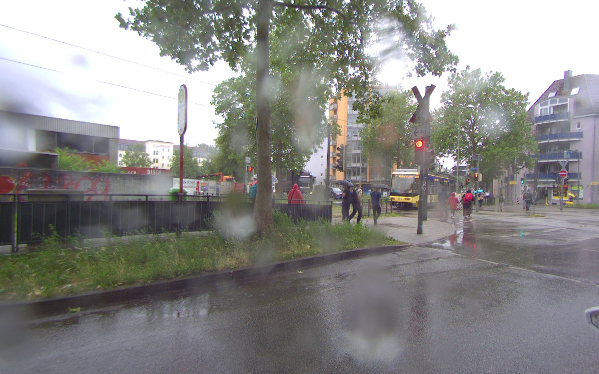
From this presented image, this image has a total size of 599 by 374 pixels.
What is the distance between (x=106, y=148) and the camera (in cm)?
2039

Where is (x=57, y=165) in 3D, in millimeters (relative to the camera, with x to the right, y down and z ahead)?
(-11845, -1101, 14914)

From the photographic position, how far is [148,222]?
22.7 feet

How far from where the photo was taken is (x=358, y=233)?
29.0ft

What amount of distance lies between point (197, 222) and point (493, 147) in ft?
115

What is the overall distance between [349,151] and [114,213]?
206ft

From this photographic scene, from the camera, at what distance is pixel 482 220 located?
14.7m

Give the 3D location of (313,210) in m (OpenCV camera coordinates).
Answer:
(0.41, 0.71, 10.71)

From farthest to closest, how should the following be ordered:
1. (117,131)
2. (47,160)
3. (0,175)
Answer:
(117,131) → (47,160) → (0,175)

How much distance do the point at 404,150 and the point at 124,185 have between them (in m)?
14.5

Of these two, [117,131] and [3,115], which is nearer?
[3,115]

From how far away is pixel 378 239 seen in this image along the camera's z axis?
848 centimetres

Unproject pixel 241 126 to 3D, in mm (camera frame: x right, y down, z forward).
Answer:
(-5258, -5214, 26548)

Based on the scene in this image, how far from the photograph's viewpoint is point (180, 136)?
744cm

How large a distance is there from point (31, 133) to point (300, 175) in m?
32.3

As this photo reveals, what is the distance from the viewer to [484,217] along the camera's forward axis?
15.8 meters

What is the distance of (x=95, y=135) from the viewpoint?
19983 mm

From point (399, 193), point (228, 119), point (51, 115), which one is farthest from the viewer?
point (228, 119)

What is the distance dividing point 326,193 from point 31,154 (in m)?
19.4

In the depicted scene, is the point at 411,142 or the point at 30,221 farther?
the point at 411,142

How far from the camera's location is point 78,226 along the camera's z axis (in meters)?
6.02

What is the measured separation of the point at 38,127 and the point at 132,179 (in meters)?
6.70
